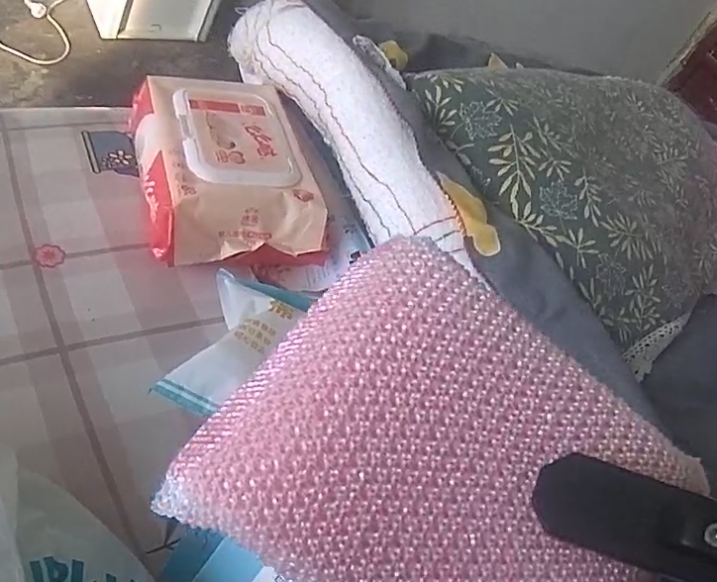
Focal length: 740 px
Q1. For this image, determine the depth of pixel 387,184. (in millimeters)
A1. Around 488 mm.

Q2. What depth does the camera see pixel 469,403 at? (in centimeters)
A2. Looks like 15.6 cm.

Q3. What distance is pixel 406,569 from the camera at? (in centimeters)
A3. Close to 14.2 cm.

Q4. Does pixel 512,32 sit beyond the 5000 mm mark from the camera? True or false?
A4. False

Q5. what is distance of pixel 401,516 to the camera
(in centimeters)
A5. Around 14.5 cm.

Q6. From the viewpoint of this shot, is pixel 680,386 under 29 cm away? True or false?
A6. False

